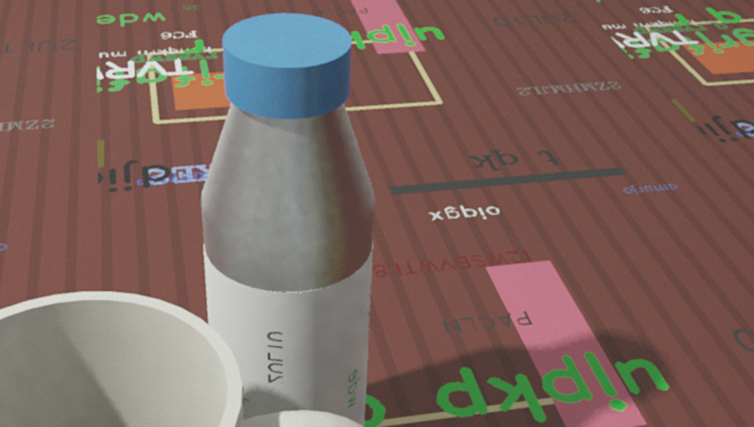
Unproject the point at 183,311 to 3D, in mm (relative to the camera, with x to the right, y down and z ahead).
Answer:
(-45, 23, 241)

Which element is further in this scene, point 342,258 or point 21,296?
point 21,296

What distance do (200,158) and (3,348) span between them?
0.24 metres

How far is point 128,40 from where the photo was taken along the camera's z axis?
57.1cm

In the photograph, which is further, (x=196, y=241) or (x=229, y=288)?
(x=196, y=241)

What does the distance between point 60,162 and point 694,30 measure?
370 millimetres

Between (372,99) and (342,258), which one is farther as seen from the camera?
(372,99)

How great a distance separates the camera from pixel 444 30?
0.60 m

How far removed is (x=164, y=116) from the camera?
0.50 meters

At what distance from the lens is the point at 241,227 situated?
9.86 inches

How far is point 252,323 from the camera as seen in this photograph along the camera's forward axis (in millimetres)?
265

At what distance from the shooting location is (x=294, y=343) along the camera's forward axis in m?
0.27

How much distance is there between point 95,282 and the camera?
0.39 metres

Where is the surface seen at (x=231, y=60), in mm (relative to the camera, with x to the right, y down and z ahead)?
(-33, -35, 237)

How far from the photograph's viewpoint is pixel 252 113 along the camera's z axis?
0.24 meters

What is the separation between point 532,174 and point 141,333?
0.26m
